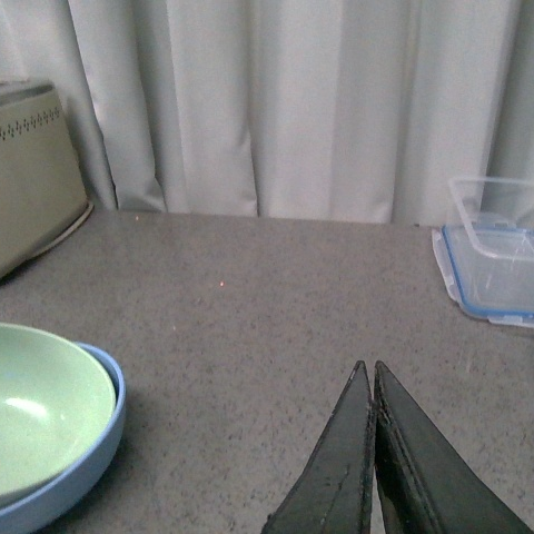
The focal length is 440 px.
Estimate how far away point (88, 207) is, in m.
0.669
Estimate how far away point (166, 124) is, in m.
0.609
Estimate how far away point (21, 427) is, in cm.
30.5
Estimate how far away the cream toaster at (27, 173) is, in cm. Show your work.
Physical size ≈ 21.3 cm
Endpoints: (27, 80), (27, 259)
Apparent size = 259 - 80 = 179 px
Distance = focal length · physical size / apparent size = 440 · 21.3 / 179 = 52.4 cm
